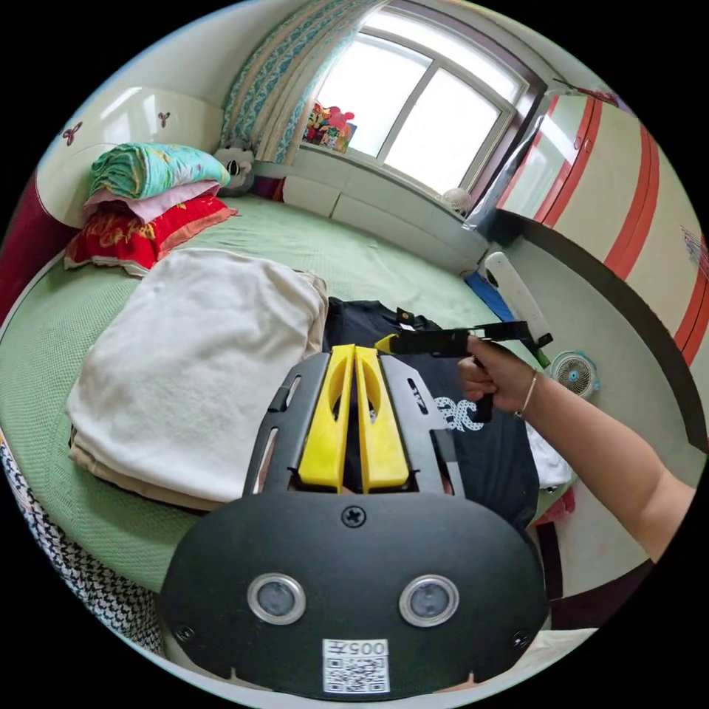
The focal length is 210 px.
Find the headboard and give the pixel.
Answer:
(125, 122)

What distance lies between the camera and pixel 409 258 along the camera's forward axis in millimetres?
1236

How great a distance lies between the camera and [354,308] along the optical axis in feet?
1.623

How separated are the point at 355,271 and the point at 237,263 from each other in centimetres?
51.6

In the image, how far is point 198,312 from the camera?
19.1cm

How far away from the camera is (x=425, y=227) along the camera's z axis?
4.479 ft

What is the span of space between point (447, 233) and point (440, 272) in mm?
425

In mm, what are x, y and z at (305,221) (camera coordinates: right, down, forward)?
(-282, -753, 967)

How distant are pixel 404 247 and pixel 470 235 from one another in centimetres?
60.7

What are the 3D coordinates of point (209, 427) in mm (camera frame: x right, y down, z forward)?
(-139, 63, 161)

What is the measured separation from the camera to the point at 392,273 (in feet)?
2.857

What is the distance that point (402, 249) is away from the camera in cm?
135.3

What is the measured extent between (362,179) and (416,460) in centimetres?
160.7

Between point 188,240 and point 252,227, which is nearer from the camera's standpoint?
point 188,240

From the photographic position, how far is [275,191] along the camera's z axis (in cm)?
105.5

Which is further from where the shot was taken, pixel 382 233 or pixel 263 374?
pixel 382 233

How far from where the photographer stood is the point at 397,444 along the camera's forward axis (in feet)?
0.236
